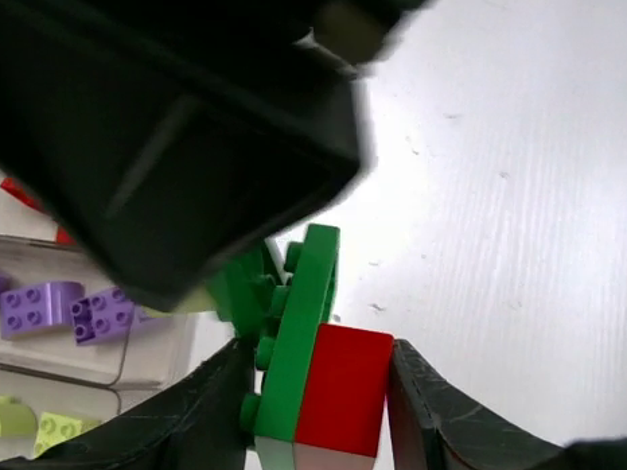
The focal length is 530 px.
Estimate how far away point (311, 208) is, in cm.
7.9
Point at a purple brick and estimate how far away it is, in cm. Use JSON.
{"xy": [41, 306], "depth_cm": 36.6}
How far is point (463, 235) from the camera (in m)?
0.34
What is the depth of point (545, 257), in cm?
33.1
